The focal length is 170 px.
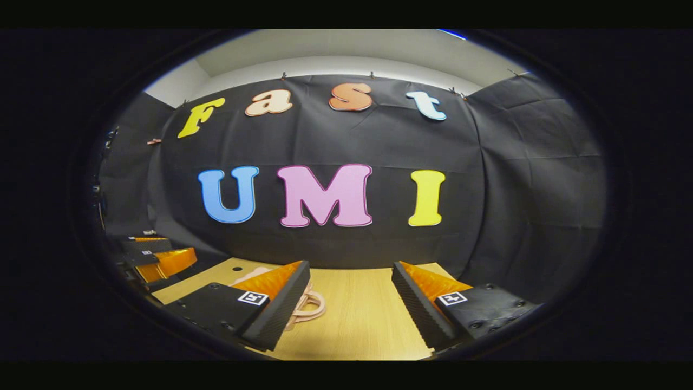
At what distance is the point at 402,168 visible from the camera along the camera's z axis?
61.6 centimetres

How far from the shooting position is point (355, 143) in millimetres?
594

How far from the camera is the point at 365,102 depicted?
0.564 meters

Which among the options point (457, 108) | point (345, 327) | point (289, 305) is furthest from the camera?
point (457, 108)

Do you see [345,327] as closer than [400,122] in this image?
Yes

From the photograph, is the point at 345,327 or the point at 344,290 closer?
the point at 345,327

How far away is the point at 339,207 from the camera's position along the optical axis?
639 mm

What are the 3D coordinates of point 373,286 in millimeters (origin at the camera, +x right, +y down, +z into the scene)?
(109, 366, 597)

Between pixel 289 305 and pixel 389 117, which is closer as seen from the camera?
pixel 289 305

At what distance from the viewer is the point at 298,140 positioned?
58.4 cm

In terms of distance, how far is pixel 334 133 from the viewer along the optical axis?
584 mm

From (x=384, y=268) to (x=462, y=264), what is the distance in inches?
20.11

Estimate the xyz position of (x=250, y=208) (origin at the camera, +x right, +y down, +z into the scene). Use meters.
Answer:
(-0.426, 0.001, 0.630)

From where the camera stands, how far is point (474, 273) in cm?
64.3

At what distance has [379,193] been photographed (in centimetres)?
63.3

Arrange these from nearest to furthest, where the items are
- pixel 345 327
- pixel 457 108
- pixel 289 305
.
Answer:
pixel 289 305 < pixel 345 327 < pixel 457 108

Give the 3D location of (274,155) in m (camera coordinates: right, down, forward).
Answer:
(-0.297, -0.247, 0.593)

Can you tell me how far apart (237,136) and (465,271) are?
151.5 centimetres

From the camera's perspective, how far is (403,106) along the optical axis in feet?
1.832

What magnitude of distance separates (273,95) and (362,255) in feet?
3.238

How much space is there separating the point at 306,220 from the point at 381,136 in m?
0.491

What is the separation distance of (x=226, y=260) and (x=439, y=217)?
1180 mm

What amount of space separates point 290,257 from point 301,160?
479mm
